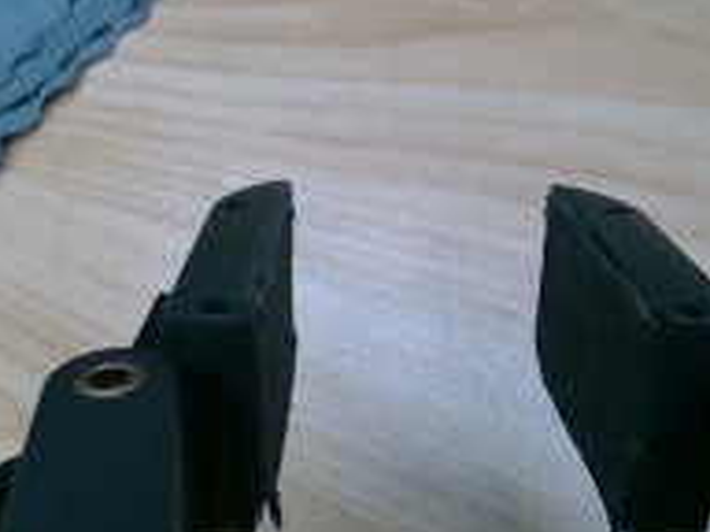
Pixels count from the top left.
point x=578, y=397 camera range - 9.1 cm
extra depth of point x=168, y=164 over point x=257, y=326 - 10.1 cm
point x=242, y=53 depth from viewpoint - 19.3 cm
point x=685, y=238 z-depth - 15.1 cm
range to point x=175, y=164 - 17.7 cm
